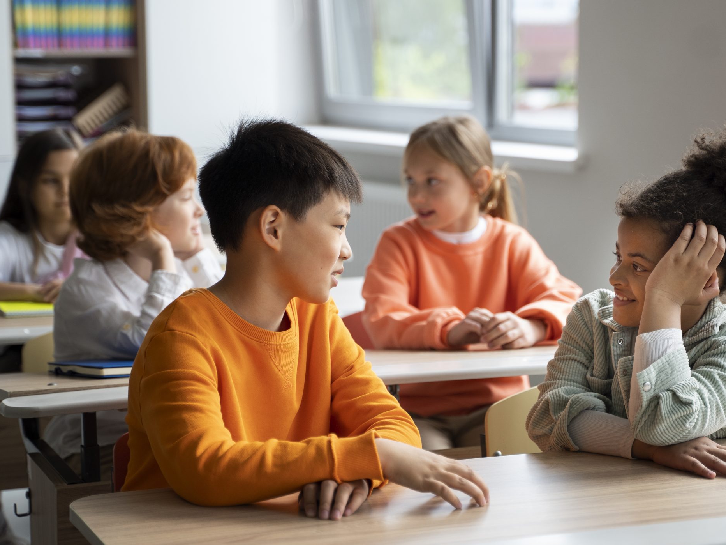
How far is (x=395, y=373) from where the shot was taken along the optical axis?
7.06 ft

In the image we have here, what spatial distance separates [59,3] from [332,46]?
1.52 m

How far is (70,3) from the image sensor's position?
5.17 metres

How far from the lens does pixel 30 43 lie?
510 centimetres

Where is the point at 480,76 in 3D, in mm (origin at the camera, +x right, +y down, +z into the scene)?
(546, -911, 4845)

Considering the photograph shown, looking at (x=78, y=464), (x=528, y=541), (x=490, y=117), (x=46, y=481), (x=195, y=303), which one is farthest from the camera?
(x=490, y=117)

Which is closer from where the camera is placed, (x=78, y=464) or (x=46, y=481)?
(x=46, y=481)

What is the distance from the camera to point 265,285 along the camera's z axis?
1.53 metres

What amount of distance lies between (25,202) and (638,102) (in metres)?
2.00

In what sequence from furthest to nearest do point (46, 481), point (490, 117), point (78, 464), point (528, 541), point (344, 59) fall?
point (344, 59) > point (490, 117) > point (78, 464) > point (46, 481) > point (528, 541)

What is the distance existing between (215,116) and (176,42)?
16.2 inches

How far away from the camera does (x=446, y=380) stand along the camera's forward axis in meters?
2.24

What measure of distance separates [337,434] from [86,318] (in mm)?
886

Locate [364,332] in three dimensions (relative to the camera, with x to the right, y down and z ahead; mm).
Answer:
(5, 156, 2719)

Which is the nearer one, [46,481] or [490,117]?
[46,481]

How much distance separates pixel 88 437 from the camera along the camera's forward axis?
205cm

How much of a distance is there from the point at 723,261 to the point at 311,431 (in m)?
0.68

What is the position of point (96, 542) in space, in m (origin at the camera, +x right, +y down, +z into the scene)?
(-0.31, 0.31, 1.23)

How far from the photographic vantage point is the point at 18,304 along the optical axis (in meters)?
2.94

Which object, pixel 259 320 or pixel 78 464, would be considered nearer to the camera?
pixel 259 320

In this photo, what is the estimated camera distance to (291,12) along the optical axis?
586 centimetres

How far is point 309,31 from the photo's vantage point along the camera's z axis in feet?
19.5

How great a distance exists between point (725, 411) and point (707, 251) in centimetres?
23
